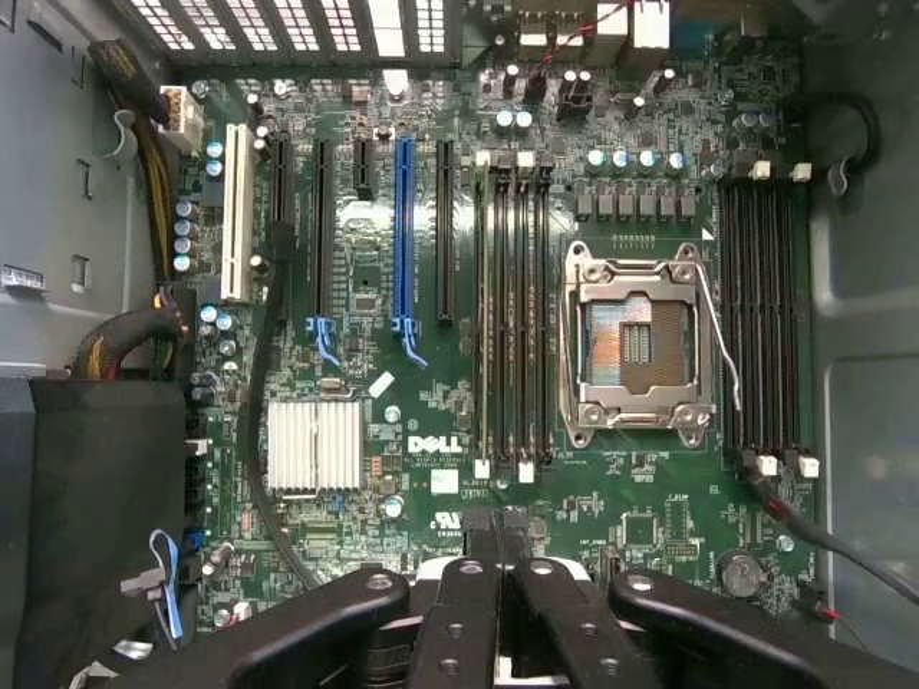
- Consider the motherboard at column 514, row 336. Is the silver heatsink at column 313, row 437 to its right or its left in the image?
A: right B: left
- B: left
- The gripper's maximum opening is 2 cm. Is the silver heatsink too wide to go between the fingers?
A: No B: Yes
- B: Yes
